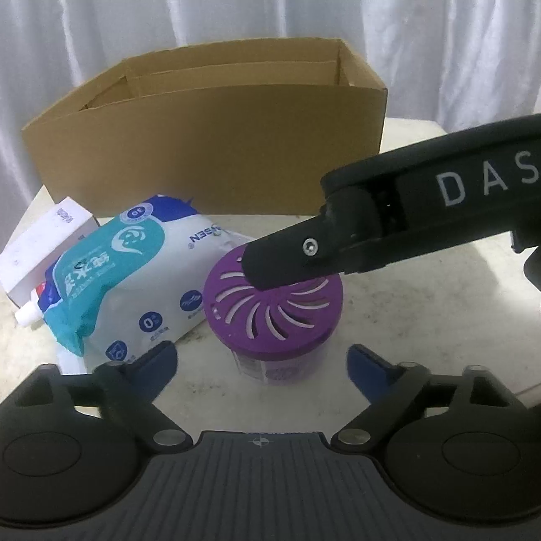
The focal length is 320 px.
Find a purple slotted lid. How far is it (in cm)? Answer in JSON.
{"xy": [273, 308], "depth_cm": 13.9}
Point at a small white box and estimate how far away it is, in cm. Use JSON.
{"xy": [40, 246], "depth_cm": 20.2}
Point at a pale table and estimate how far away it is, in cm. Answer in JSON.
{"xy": [448, 316], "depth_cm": 18.1}
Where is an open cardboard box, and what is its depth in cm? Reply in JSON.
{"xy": [211, 145], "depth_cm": 20.8}
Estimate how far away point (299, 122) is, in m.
0.188
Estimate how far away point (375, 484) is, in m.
0.045
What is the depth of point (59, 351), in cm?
14.2
